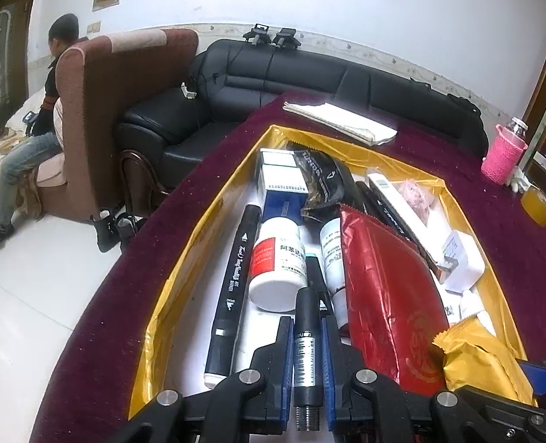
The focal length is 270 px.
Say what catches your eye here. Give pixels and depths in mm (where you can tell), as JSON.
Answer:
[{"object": "gold tray", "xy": [172, 293], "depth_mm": 116}, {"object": "person", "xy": [29, 146]}, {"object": "black pen", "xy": [306, 350], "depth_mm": 98}, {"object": "brown armchair", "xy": [125, 107], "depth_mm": 1041}]

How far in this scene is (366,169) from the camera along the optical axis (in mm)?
300

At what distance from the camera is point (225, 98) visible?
52.38 inches

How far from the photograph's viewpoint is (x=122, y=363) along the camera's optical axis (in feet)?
0.374

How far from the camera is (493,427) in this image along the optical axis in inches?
1.40

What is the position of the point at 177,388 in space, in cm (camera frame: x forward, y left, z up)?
(10.8, 5.1, -8.0)

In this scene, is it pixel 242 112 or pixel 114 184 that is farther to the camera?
pixel 242 112

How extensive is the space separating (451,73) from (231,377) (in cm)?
196.6

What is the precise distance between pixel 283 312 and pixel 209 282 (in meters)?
0.049

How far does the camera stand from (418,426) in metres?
0.050

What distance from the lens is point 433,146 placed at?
547mm

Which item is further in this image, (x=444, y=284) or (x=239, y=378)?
(x=444, y=284)

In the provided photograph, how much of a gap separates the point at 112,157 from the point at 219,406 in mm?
1327

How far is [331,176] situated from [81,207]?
4.414 ft

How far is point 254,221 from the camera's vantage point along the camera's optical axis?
194 mm

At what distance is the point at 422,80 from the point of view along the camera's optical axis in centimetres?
136.0

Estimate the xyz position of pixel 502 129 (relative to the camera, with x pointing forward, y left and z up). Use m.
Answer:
(0.448, -0.545, 0.256)

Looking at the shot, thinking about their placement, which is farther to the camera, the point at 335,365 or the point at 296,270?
the point at 296,270
